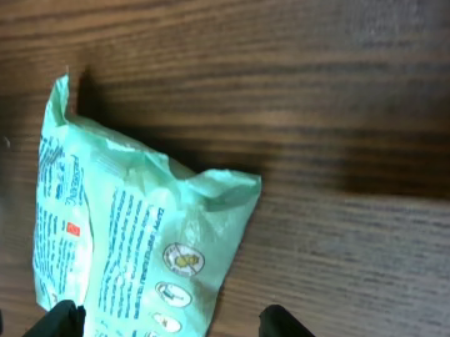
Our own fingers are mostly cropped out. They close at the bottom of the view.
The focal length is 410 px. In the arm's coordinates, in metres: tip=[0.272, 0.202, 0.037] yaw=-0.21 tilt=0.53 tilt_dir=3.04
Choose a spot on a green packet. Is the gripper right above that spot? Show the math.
Green packet: at (141, 220)
Where the gripper would land: (236, 251)
Offset right in the image ~ -0.026 m
Offset up in the image ~ 0.008 m
Image right, in the arm's axes = (cos(yaw), sin(yaw)) = (cos(-0.21), sin(-0.21)) = (0.978, -0.208)
Image up, in the arm's axes = (-sin(yaw), cos(yaw)) = (0.208, 0.978)
Move = offset right * image right + offset up * image up = -0.026 * (0.978, -0.208) + 0.008 * (0.208, 0.978) = (-0.024, 0.013) m
Goal = tip + move = (0.272, 0.202) + (-0.024, 0.013) = (0.248, 0.215) m
Distance to move = sqrt((-0.024)**2 + 0.013**2) = 0.027 m
Lined up (within 0.02 m)? 0.027 >= 0.02, so no
